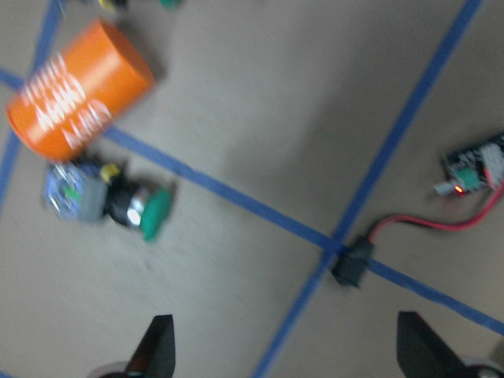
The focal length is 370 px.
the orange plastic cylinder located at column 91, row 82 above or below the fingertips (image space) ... above
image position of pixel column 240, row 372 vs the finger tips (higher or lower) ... lower
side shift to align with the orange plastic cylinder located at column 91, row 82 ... 11.6 cm to the left
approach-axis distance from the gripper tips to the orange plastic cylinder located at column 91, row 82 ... 8.4 cm
